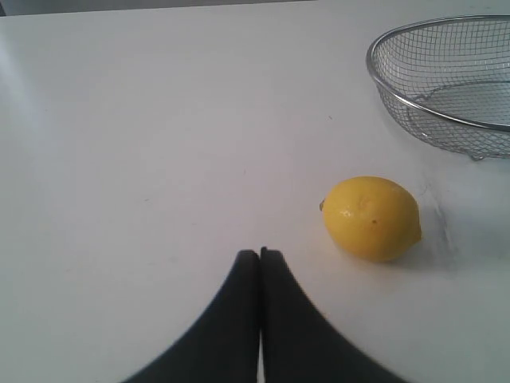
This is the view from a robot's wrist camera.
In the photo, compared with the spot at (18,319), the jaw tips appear higher.
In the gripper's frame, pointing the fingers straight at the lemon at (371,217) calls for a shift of 0.07 m to the right and 0.04 m down.
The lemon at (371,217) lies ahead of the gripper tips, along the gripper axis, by 0.11 m.
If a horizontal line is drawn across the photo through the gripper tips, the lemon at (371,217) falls above it.
